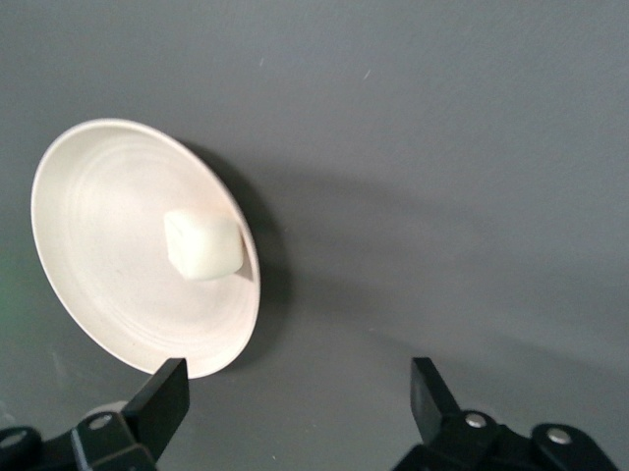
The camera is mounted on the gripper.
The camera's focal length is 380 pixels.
Q: Give the pixel coordinates of a plate. Answer "None" if you can't see it.
A: (93,201)
Q: The spot at pixel (587,195) is how far from the camera, in cm?
A: 19.8
